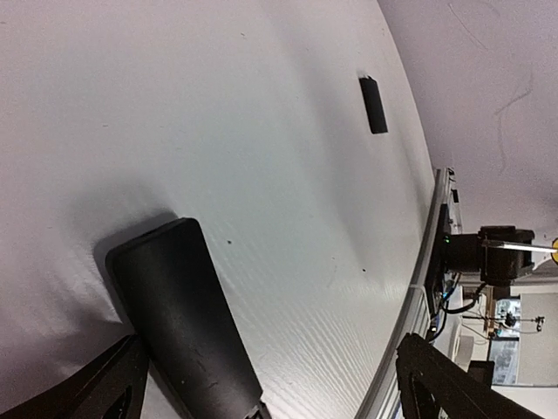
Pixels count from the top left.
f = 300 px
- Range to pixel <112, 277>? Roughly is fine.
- The camera is 9 cm from pixel <112, 277>.
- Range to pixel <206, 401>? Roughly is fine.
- The camera is 10 cm from pixel <206, 401>.
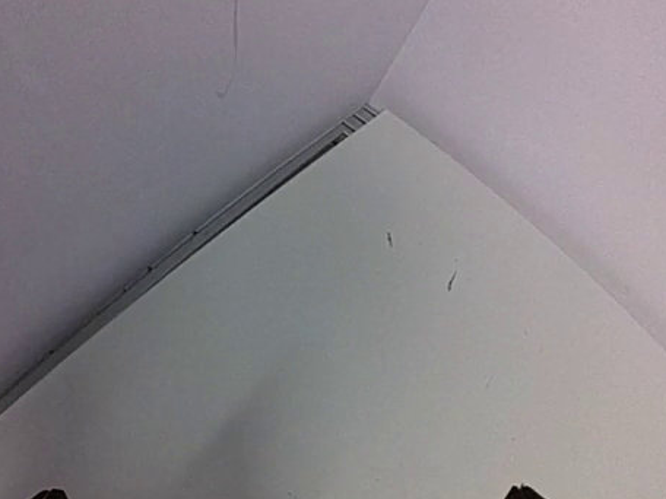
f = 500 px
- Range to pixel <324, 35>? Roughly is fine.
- The camera is 30 cm from pixel <324, 35>.
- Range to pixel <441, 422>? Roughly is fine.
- The camera is 31 cm from pixel <441, 422>.
